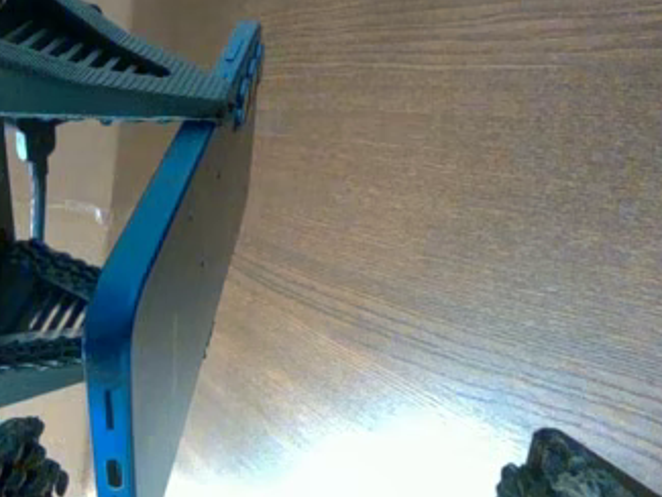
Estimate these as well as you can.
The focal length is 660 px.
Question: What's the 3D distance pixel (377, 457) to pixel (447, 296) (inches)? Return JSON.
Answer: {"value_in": 4.4}

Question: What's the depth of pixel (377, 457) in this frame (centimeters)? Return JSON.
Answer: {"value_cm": 40.7}

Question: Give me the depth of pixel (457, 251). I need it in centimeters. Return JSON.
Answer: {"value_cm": 36.2}

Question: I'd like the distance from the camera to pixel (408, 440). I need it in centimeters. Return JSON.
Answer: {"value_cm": 38.6}

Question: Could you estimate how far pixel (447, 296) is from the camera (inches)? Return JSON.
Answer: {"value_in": 14.4}

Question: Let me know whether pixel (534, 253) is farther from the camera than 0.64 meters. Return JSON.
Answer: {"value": false}

